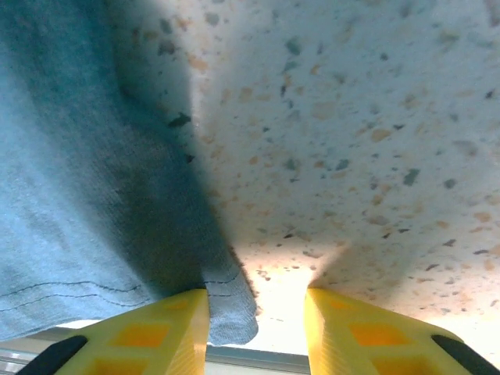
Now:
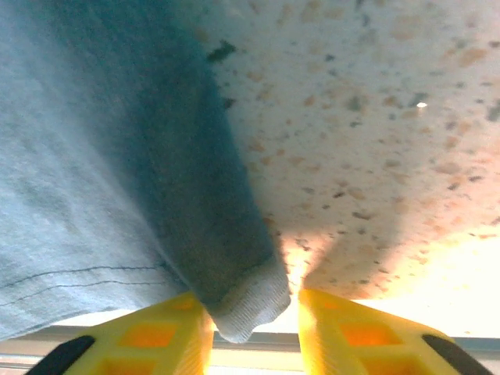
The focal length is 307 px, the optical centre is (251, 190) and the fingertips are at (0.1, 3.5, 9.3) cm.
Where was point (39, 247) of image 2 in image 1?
[39, 261]
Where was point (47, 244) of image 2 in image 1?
[45, 260]
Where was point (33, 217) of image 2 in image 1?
[34, 238]
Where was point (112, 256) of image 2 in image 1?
[95, 275]
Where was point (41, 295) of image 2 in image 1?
[41, 302]
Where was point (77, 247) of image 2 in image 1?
[70, 263]
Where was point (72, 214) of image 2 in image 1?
[66, 235]
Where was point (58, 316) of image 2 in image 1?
[54, 320]
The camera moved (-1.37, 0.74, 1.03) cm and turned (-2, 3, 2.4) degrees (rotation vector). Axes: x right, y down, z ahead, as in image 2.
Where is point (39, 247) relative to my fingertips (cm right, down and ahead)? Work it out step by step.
In image 1: (39, 261)
Lens distortion: small
With the camera's turn undone = (39, 261) rotated by (2, -3, -2.4) degrees = (19, 262)
Disparity in x = 19 − 39 = -20 px
Pixels from centre = 19 − 251 = -232 px
Depth = (focal length × move right − pixels from centre × move ahead) / disparity = (307 × (-1.37) − (-232) × 1.03) / (-20) = (-420.59 − (-238.96)) / (-20) = -181.63 / (-20) = 9.1 cm
Right of the camera = (x − centre x) × depth / focal length = (39 − 251) × 9.1 / 307 = -6.3 cm
Down from the camera = (y − centre y) × depth / focal length = (247 − 190) × 9.1 / 307 = 1.7 cm
Offset = (right, down, depth) − fingertips = (-6.3, 1.7, 9.1) − (0.1, 3.5, 9.3) = (-6.4, -1.8, -0.2) cm
Would the fingertips close on that exact spot? no
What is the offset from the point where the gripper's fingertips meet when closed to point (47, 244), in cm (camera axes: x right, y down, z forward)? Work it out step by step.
In image 1: (45, 260)
Lens distortion: small
With the camera's turn undone = (45, 260) rotated by (2, -3, -2.4) degrees = (26, 260)
Disparity in x = 26 − 47 = -21 px
Pixels from centre = 26 − 251 = -225 px
Depth = (focal length × move right − pixels from centre × move ahead) / disparity = (307 × (-1.37) − (-225) × 1.03) / (-21) = (-420.59 − (-231.75)) / (-21) = -188.84 / (-21) = 9.0 cm
Right of the camera = (x − centre x) × depth / focal length = (47 − 251) × 9.0 / 307 = -6.0 cm
Down from the camera = (y − centre y) × depth / focal length = (244 − 190) × 9.0 / 307 = 1.6 cm
Offset = (right, down, depth) − fingertips = (-6.0, 1.6, 9.0) − (0.1, 3.5, 9.3) = (-6.1, -1.9, -0.3) cm
Would the fingertips close on that exact spot? no
